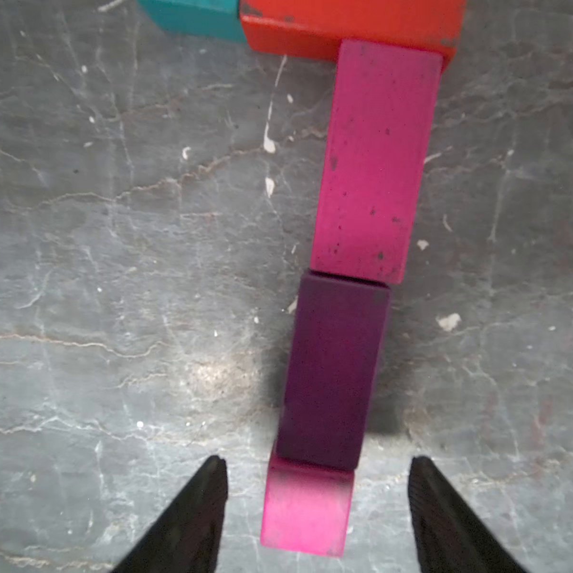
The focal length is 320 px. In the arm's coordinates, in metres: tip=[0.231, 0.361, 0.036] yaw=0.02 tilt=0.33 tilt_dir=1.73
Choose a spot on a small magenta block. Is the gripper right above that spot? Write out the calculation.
Small magenta block: at (308, 511)
Where the gripper would land: (326, 446)
Error right in the picture ≈ -0.006 m
Error up in the picture ≈ -0.021 m
Picture right, in the arm's axes = (cos(yaw), sin(yaw)) = (cos(0.02), sin(0.02)) = (1.000, 0.020)
Picture up, in the arm's axes = (-sin(yaw), cos(yaw)) = (-0.020, 1.000)
Move = error right × picture right + error up × picture up = -0.006 × (1.000, 0.020) + (-0.021) × (-0.020, 1.000) = (-0.006, -0.021) m
Target = tip + move = (0.231, 0.361) + (-0.006, -0.021) = (0.225, 0.340) m
Length of the move = √((-0.006)² + (-0.021)²) = 0.022 m
Lined up (within 0.02 m)? 0.022 ≥ 0.02, so no
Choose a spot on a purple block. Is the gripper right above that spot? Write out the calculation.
Purple block: at (335, 377)
Where the gripper would land: (326, 446)
Error right in the picture ≈ 0.002 m
Error up in the picture ≈ 0.023 m
Picture right, in the arm's axes = (cos(yaw), sin(yaw)) = (cos(0.02), sin(0.02)) = (1.000, 0.020)
Picture up, in the arm's axes = (-sin(yaw), cos(yaw)) = (-0.020, 1.000)
Move = error right × picture right + error up × picture up = 0.002 × (1.000, 0.020) + 0.023 × (-0.020, 1.000) = (0.002, 0.023) m
Target = tip + move = (0.231, 0.361) + (0.002, 0.023) = (0.233, 0.384) m
Length of the move = √(0.002² + 0.023²) = 0.023 m
Lined up (within 0.02 m)? 0.023 ≥ 0.02, so no
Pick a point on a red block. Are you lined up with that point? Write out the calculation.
Red block: at (352, 25)
Where the gripper would land: (326, 446)
Error right in the picture ≈ 0.006 m
Error up in the picture ≈ 0.116 m
Picture right, in the arm's axes = (cos(yaw), sin(yaw)) = (cos(0.02), sin(0.02)) = (1.000, 0.020)
Picture up, in the arm's axes = (-sin(yaw), cos(yaw)) = (-0.020, 1.000)
Move = error right × picture right + error up × picture up = 0.006 × (1.000, 0.020) + 0.116 × (-0.020, 1.000) = (0.004, 0.116) m
Target = tip + move = (0.231, 0.361) + (0.004, 0.116) = (0.235, 0.477) m
Length of the move = √(0.004² + 0.116²) = 0.116 m
Lined up (within 0.02 m)? 0.116 ≥ 0.02, so no
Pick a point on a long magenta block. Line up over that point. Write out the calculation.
Long magenta block: at (376, 159)
Where the gripper would land: (326, 446)
Error right in the picture ≈ 0.014 m
Error up in the picture ≈ 0.085 m
Picture right, in the arm's axes = (cos(yaw), sin(yaw)) = (cos(0.02), sin(0.02)) = (1.000, 0.020)
Picture up, in the arm's axes = (-sin(yaw), cos(yaw)) = (-0.020, 1.000)
Move = error right × picture right + error up × picture up = 0.014 × (1.000, 0.020) + 0.085 × (-0.020, 1.000) = (0.012, 0.085) m
Target = tip + move = (0.231, 0.361) + (0.012, 0.085) = (0.243, 0.446) m
Length of the move = √(0.012² + 0.085²) = 0.086 m
Lined up already (within 0.02 m)? 0.086 ≥ 0.02, so no
